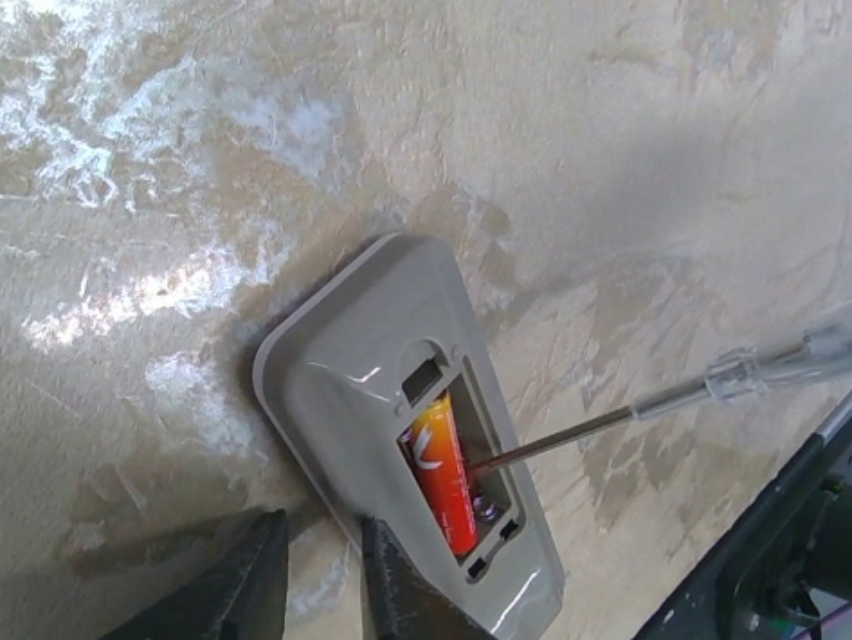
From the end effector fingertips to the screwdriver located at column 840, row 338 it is 99 millimetres.
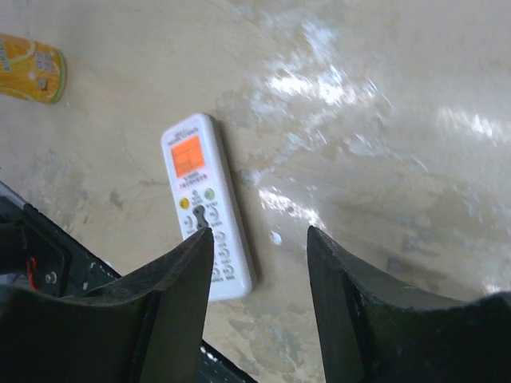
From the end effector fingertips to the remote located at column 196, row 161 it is 94 millimetres.
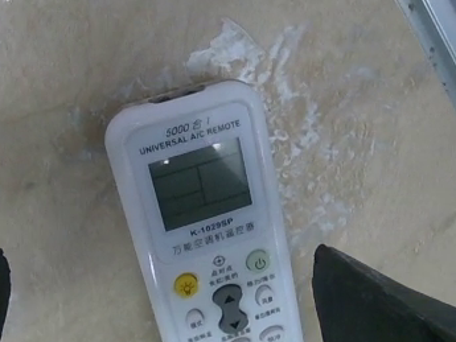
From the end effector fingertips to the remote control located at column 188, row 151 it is 33 millimetres.
